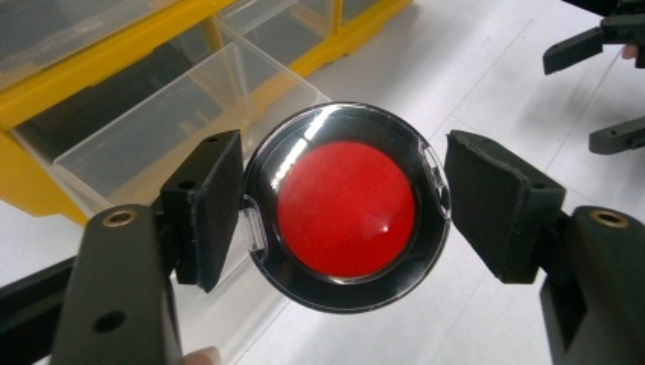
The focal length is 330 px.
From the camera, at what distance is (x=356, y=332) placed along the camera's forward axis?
215mm

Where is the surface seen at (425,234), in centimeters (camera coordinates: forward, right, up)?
(8.7, 2.7, -1.4)

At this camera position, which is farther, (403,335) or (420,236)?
(403,335)

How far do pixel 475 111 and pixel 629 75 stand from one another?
184 millimetres

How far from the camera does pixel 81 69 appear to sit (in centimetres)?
15.6

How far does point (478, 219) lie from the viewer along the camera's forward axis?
0.090m

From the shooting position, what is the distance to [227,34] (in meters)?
0.200

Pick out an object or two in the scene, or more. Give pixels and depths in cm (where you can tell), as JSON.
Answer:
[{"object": "pulled-out clear drawer", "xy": [190, 120]}, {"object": "round red-centred case", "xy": [346, 207], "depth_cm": 8.8}]

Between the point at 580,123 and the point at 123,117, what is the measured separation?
372mm

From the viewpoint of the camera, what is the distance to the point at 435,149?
11.32 inches

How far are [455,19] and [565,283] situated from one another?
385 millimetres

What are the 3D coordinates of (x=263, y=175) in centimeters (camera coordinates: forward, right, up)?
(8.9, -1.6, 0.2)

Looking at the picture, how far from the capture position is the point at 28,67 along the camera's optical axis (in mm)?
148

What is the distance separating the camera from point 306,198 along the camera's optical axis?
0.088 m

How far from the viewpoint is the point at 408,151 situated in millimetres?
90

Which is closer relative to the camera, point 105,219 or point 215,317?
point 105,219

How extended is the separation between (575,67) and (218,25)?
1.187 feet

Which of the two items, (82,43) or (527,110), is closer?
(82,43)
